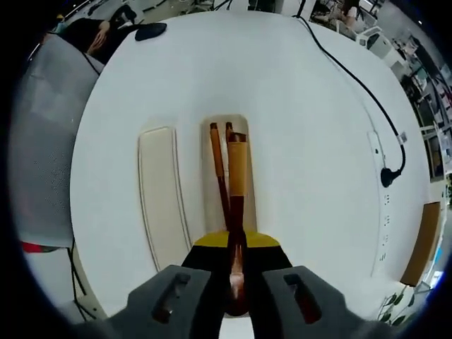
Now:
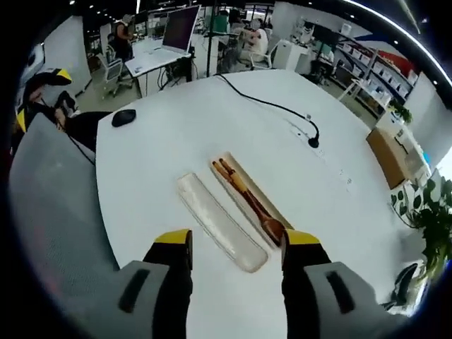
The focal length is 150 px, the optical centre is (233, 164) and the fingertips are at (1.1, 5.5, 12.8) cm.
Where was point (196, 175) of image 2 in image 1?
[176, 132]
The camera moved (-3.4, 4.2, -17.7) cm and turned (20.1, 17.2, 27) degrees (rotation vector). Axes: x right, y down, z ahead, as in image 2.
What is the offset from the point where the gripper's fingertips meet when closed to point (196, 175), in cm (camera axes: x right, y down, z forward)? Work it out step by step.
Match in image 1: (176, 132)
Lens distortion: small
With the camera's turn undone = (176, 132) rotated by (-20.1, -17.2, -27) degrees = (118, 231)
Shift in x = 118 − 196 = -78 px
Pixels from centre = 118 − 233 = -115 px
Depth = (focal length × move right − pixels from centre × move ahead) ÷ shift = (150 × (-3.4) − (-115) × (-17.7)) ÷ (-78) = (-510 − 2035.5) ÷ (-78) = -2545.5 ÷ (-78) = 32.6 cm
Right of the camera ≈ -8.3 cm
Down from the camera ≈ 2.4 cm
From the fingertips = (right, down, depth) − fingertips = (-8.3, 2.4, 32.6) − (1.1, 5.5, 12.8) = (-9.4, -3.1, 19.8) cm
Is that point where the fingertips would close? no
